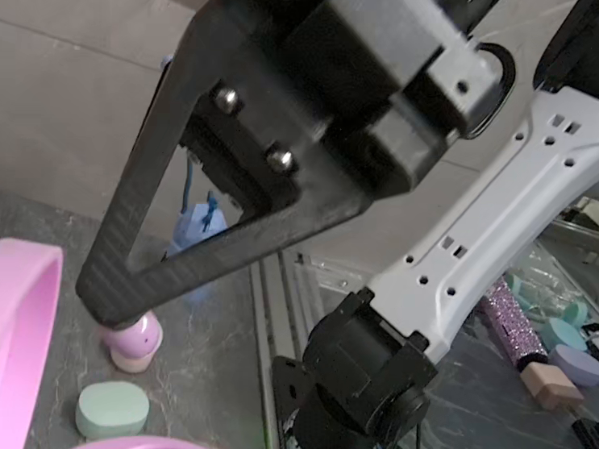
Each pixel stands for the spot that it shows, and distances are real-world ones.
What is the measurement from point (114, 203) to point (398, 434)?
34.9cm

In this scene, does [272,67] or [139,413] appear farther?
[139,413]

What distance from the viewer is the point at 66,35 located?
23.43 inches

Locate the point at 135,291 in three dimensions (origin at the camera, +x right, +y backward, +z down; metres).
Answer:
(-0.045, -0.142, 0.017)

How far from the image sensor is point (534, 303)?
89.9 centimetres

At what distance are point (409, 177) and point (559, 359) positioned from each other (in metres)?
0.722

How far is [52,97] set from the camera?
62.6 centimetres

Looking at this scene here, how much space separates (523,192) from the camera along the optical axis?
0.427 metres

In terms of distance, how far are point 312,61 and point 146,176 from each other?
0.167ft

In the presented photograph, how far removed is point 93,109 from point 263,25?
0.562m

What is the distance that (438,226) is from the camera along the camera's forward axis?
438 millimetres

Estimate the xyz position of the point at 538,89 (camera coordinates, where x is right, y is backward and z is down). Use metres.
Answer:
(0.160, -0.453, -0.091)

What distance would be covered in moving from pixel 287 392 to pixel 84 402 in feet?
0.676

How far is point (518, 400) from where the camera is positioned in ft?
2.348

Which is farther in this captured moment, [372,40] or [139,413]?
[139,413]

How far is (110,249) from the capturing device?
0.460 feet

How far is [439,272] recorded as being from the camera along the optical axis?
16.69 inches

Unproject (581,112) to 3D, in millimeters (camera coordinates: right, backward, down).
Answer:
(178, -432, -70)

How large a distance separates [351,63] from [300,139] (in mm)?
22

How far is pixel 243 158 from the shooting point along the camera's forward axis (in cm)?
15.7
